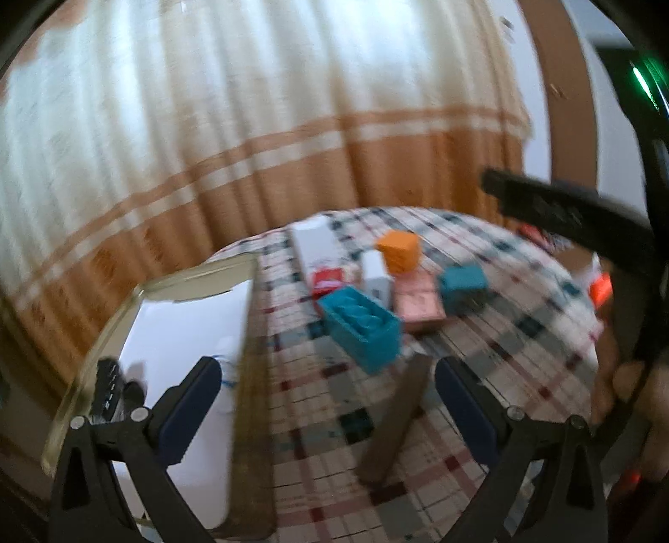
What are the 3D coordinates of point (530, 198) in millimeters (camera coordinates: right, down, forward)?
(85, -33, 85)

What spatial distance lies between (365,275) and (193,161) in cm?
43.7

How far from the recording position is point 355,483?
0.115 m

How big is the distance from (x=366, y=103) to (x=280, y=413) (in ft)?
1.816

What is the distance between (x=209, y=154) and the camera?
1.426 feet

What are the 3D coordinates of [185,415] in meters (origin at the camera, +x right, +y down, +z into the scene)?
(-0.050, 0.048, 0.067)

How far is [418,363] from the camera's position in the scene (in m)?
0.158

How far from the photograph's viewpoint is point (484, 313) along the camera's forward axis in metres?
0.206

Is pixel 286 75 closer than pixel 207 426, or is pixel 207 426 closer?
pixel 207 426

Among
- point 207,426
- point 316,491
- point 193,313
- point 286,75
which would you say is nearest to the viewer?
point 316,491

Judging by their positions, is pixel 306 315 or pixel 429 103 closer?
pixel 306 315

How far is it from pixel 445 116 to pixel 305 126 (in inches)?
16.83

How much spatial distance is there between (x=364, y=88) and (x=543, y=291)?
493mm

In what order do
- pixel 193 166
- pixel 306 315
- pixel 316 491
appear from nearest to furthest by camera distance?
pixel 316 491 < pixel 306 315 < pixel 193 166

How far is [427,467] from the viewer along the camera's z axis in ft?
0.370

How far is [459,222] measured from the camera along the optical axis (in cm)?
34.9

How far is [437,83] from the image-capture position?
531 millimetres

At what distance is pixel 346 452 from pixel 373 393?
1.94 inches

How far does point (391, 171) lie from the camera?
0.624 meters

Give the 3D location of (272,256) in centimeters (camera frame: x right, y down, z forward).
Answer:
(-9.7, -2.4, 39.6)

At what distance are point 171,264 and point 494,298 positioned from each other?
0.609 meters

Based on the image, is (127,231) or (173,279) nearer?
(173,279)

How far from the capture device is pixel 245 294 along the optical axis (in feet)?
0.984
